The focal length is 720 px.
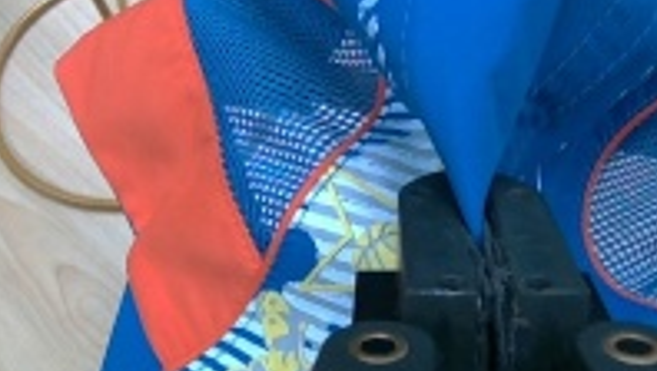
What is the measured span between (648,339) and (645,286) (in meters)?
0.066

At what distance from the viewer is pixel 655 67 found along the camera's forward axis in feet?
0.431

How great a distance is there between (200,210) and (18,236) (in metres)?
0.251

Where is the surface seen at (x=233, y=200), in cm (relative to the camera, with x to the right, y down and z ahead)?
(-1.8, 0.3, 14.3)

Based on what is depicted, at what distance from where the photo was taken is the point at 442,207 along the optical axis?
105 mm

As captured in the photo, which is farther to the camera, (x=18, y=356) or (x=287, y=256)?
(x=18, y=356)

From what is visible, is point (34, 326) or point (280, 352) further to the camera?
point (34, 326)

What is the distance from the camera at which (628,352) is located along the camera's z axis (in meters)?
0.069

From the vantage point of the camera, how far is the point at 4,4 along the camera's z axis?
0.431m

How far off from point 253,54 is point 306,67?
0.014m

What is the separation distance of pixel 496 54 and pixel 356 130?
1.46 inches

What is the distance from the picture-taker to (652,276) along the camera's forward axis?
0.427 feet

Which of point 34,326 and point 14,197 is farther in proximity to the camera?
point 14,197

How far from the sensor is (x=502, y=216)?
3.72 inches

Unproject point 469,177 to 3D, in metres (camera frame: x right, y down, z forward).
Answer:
(0.020, -0.001, 0.101)

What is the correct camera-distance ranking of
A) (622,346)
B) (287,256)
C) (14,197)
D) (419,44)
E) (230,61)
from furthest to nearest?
(14,197) → (230,61) → (287,256) → (419,44) → (622,346)

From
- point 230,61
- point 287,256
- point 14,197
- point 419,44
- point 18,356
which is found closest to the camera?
point 419,44

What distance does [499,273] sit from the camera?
0.086 meters

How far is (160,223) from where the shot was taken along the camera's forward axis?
0.151m

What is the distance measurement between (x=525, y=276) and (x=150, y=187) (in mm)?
99

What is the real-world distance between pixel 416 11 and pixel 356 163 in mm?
33

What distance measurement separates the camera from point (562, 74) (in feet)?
0.427

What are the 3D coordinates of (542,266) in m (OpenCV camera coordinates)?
(0.025, 0.009, 0.082)
